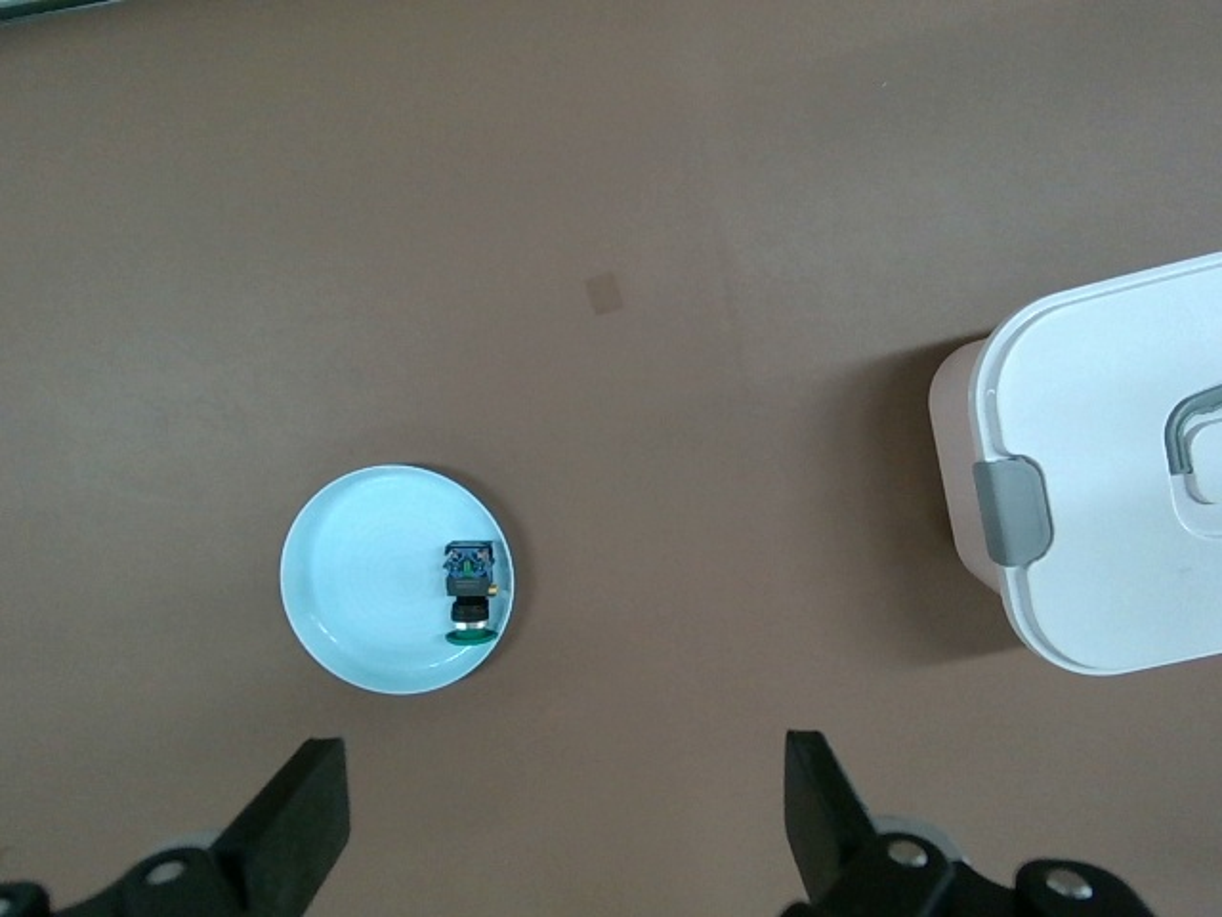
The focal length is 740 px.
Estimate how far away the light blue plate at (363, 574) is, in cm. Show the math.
True size ≈ 18.2 cm
Edge pixels: (397, 467), (397, 692)
Size in the image = 692 - 467 = 225 px
Distance from the camera = focal length · true size / size in the image = 740 · 18.2 / 225 = 59.9 cm
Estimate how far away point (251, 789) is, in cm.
62.0
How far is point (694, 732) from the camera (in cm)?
61.2
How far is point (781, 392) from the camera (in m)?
0.58
